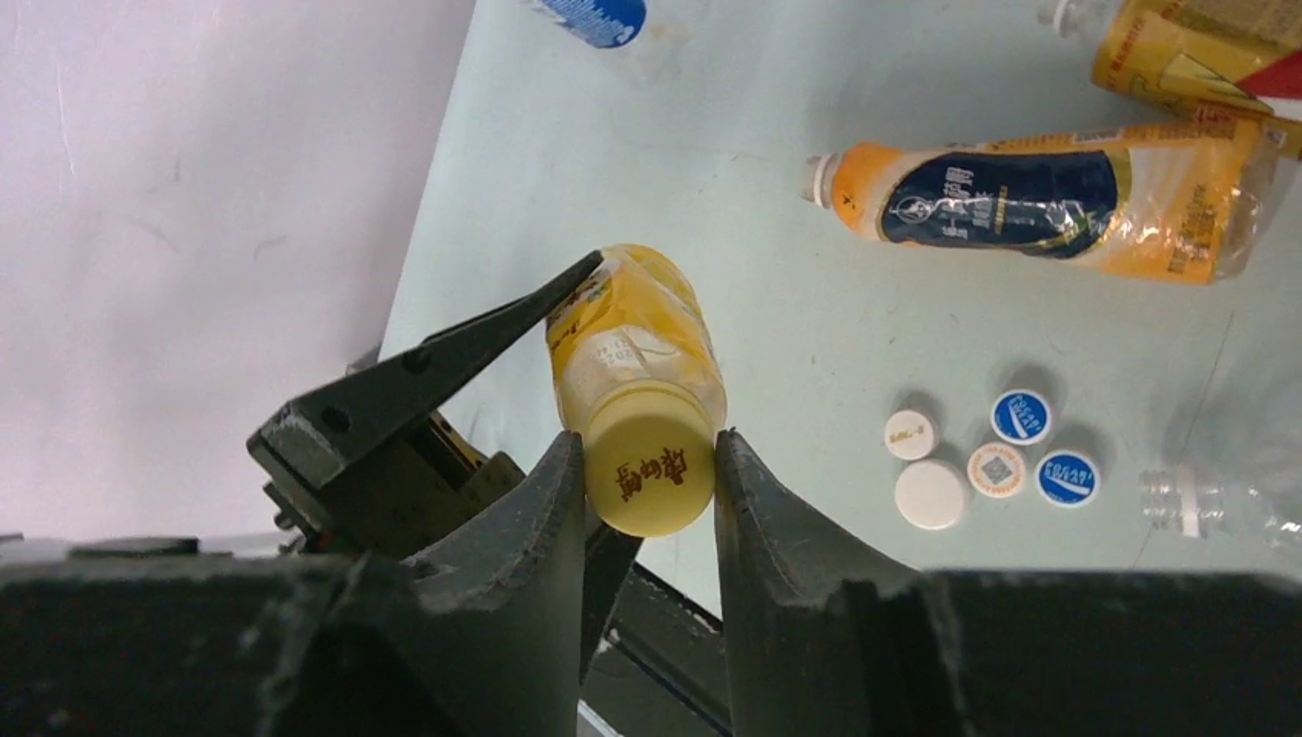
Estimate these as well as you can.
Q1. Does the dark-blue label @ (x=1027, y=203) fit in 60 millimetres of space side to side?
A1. yes

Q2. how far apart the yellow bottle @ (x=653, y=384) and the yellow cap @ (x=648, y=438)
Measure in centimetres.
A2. 1.3 centimetres

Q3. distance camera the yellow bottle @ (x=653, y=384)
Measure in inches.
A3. 5.5 inches

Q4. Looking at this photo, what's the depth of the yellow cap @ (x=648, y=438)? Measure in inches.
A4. 5.3 inches

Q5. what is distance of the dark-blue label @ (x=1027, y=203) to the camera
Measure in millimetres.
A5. 313 millimetres

